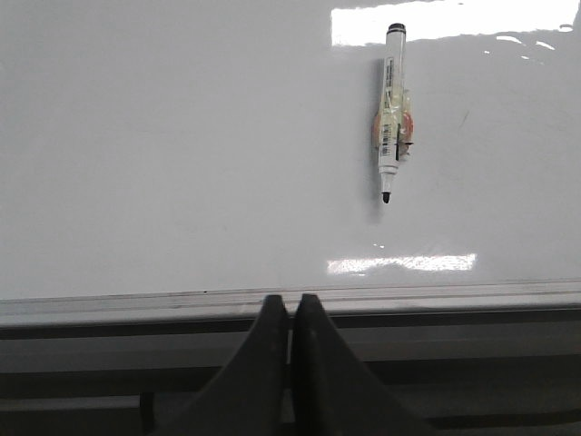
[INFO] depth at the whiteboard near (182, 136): 0.35 m.
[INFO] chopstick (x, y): Chopstick not found.
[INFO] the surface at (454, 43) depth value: 0.37 m.
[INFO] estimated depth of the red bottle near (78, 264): Red bottle not found.
